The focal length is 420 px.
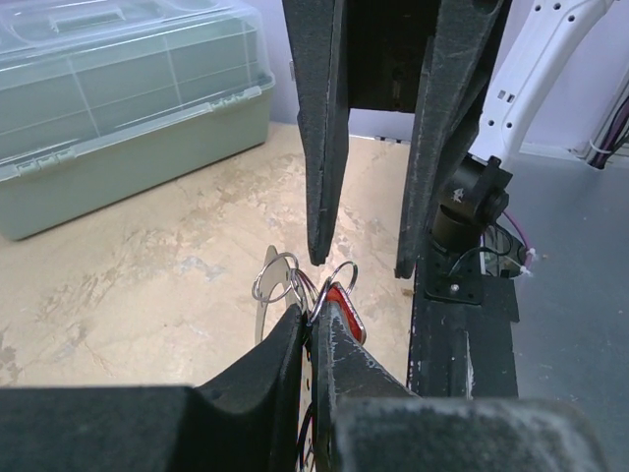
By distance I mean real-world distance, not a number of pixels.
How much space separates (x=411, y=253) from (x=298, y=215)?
489 millimetres

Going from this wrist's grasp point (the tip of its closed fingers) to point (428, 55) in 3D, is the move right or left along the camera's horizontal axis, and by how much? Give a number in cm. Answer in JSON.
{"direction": "right", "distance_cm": 3.2}

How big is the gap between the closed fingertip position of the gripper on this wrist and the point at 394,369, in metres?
0.328

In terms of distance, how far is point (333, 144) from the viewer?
12.3 centimetres

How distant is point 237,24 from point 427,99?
53.0cm

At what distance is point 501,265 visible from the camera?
53.3 cm

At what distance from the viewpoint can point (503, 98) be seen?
42.6cm

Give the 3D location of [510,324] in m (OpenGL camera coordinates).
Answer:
(0.227, -0.103, -0.473)

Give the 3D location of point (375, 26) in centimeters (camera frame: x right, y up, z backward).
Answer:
(2.2, 7.4, -14.8)

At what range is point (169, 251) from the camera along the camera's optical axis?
1.813 ft

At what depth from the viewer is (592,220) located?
0.601m

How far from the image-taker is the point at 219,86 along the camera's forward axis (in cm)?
59.4

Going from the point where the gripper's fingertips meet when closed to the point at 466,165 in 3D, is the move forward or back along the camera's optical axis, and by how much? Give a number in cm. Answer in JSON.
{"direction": "forward", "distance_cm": 30.7}

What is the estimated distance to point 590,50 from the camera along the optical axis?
610mm

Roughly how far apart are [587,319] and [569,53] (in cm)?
29.9

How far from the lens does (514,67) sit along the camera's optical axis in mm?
418

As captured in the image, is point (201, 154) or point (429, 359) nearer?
point (429, 359)

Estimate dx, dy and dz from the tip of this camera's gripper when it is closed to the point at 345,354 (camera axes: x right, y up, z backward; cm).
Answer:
(0.7, -0.3, 4.6)

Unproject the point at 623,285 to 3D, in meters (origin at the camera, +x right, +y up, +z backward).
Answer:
(0.398, -0.064, -0.516)

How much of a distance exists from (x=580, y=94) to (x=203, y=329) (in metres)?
0.671

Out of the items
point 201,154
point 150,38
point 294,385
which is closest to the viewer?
point 294,385

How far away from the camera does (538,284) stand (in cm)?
51.6

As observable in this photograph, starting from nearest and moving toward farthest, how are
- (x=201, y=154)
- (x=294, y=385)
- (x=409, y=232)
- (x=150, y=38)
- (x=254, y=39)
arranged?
1. (x=294, y=385)
2. (x=409, y=232)
3. (x=150, y=38)
4. (x=254, y=39)
5. (x=201, y=154)

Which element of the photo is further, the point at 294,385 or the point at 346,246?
the point at 346,246

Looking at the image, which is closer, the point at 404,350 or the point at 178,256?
the point at 404,350

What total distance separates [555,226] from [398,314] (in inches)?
11.38

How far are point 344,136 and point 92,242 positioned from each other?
51.8 cm
